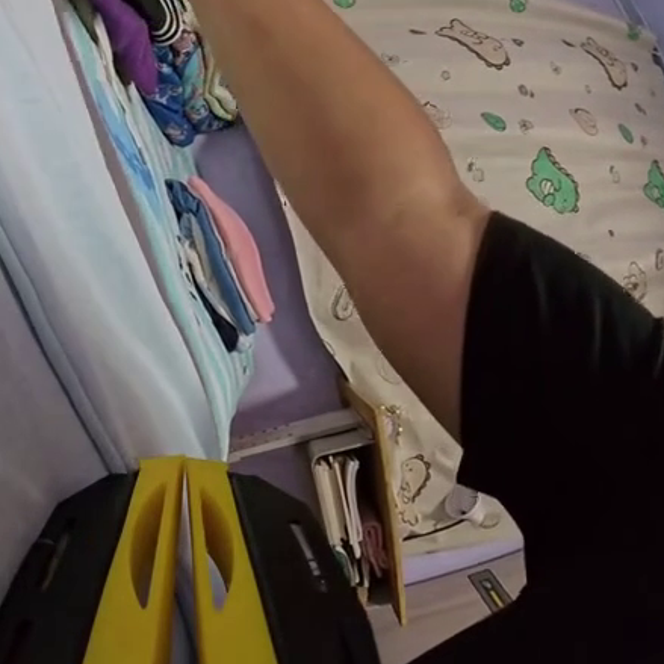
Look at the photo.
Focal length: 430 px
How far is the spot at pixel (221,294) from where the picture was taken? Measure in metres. About 0.945 m.
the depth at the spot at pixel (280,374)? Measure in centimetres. About 153.7 cm.
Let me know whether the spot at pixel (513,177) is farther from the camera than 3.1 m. No.
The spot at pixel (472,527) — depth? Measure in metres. About 1.726 m.
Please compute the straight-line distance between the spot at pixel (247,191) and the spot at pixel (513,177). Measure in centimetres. About 95.8 cm.
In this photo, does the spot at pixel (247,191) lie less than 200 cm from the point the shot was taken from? Yes.
